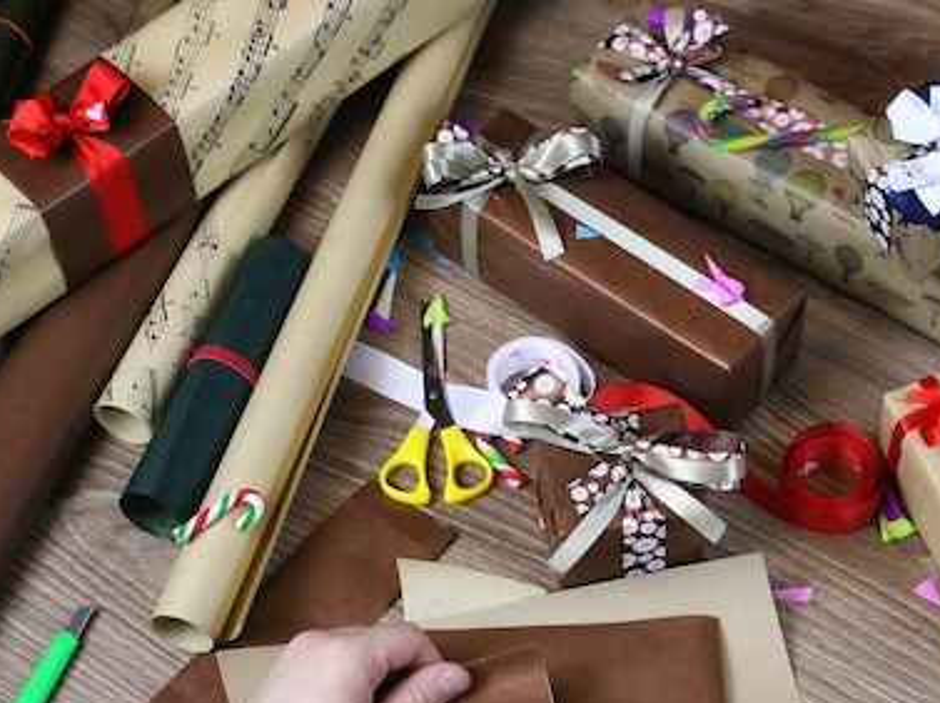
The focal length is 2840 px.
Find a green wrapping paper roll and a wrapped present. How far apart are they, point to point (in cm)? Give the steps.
Green wrapping paper roll: pixel (215, 390), depth ≈ 183.0 cm
Wrapped present: pixel (612, 263), depth ≈ 183.4 cm
Gap across the image ≈ 26.8 cm
Depth gap = 183.4 − 183.0 = 0.4 cm
Distance = √(gap across the image² + depth gap²) = √(26.8² + 0.4²) = 26.8 cm
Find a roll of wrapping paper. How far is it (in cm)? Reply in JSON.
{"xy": [8, 457], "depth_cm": 180.4}
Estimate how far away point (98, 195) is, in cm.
184.3
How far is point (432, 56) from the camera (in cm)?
196.2
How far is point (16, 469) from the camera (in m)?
1.802
